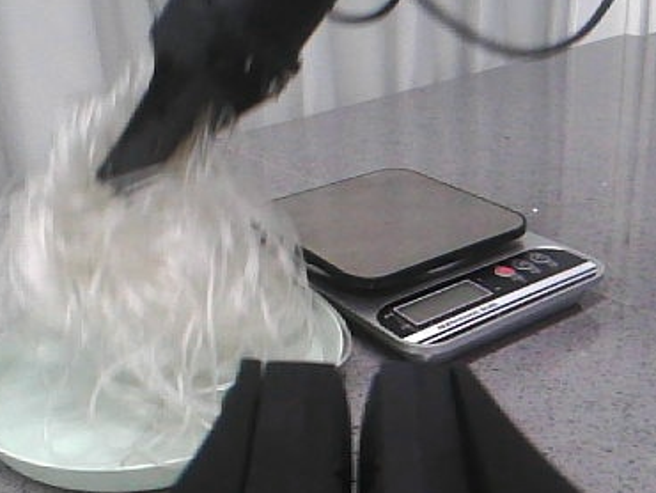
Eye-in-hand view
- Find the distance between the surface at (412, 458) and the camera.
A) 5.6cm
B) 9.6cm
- B
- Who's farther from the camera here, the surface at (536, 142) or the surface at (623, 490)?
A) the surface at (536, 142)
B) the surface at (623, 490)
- A
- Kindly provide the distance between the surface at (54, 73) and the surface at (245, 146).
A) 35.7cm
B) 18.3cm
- B
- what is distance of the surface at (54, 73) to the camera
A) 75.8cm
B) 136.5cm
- A
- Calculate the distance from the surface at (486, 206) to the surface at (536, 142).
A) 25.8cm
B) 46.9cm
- A
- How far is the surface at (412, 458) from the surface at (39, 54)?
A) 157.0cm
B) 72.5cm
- B
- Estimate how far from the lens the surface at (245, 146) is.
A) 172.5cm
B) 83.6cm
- B
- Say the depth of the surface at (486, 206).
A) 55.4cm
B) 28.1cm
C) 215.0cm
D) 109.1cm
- A
